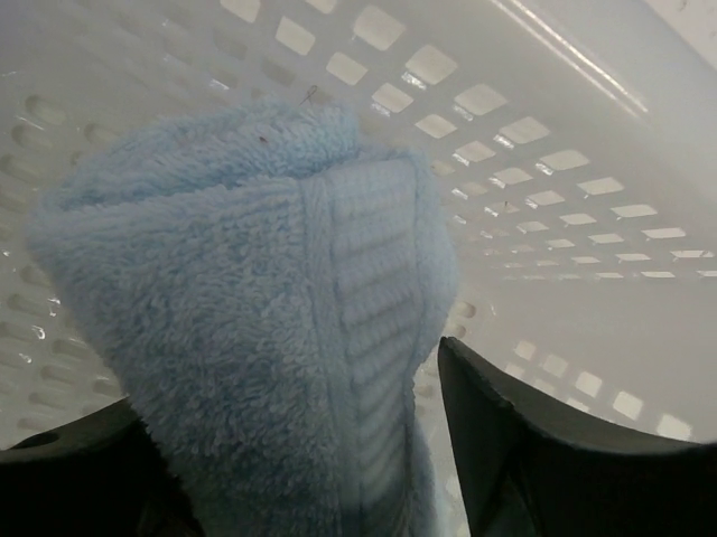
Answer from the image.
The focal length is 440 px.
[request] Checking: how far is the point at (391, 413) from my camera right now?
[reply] ~3.5 in
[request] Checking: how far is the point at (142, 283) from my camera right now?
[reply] ~2.7 in
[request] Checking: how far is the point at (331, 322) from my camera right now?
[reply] ~3.0 in
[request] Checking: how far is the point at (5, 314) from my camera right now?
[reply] ~5.3 in
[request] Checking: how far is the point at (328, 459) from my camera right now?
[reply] ~3.1 in
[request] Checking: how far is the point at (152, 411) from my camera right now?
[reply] ~2.9 in
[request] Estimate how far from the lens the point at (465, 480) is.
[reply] ~4.7 in
